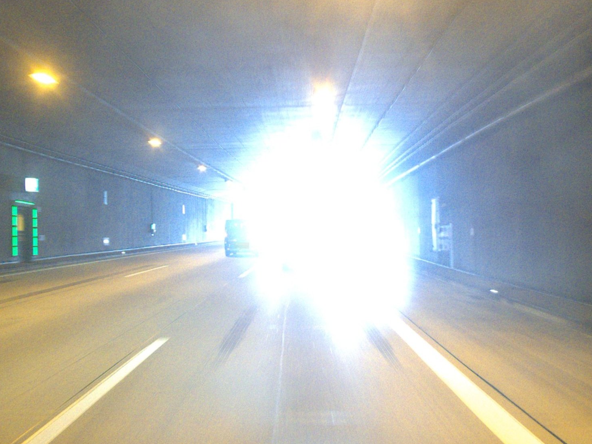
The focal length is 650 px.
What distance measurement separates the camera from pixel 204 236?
6345cm

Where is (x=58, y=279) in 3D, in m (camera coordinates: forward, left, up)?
(19.08, 6.92, -1.61)

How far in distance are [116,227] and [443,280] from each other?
22320 millimetres

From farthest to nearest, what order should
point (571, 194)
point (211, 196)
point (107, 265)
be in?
point (211, 196)
point (107, 265)
point (571, 194)

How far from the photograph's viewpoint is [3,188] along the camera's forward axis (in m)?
23.6

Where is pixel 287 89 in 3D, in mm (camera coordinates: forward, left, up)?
(17447, 238, 3385)

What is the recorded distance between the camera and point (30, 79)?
48.6ft

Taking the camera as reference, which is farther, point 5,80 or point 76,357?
point 5,80

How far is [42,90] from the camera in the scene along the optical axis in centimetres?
1695

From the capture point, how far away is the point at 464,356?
8.02 m

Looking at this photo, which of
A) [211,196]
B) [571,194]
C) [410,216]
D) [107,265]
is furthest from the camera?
[211,196]

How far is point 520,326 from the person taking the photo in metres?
10.8

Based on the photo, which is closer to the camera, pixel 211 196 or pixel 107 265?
pixel 107 265

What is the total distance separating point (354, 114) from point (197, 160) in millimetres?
13599

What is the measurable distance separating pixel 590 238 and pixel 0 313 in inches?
428

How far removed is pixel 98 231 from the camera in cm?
3386

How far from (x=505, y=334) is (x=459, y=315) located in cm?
221

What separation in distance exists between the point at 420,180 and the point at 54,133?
15694 mm

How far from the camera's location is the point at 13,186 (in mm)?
24450

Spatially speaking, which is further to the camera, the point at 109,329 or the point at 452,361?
the point at 109,329

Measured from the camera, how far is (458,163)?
22.1 m

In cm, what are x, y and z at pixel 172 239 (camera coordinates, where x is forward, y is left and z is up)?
(5071, 959, -130)

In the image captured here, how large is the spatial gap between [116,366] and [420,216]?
24.1 metres
